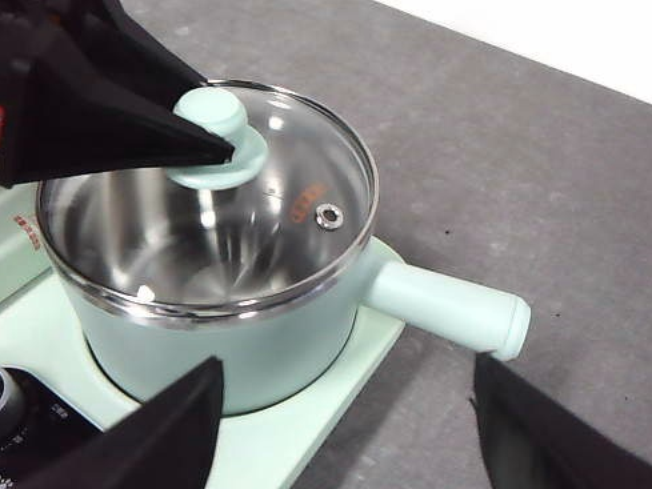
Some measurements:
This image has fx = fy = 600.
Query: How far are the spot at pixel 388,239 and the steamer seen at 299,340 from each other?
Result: 20.5 cm
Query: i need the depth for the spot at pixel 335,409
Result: 31.3 cm
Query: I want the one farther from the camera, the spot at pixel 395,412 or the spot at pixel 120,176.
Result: The spot at pixel 395,412
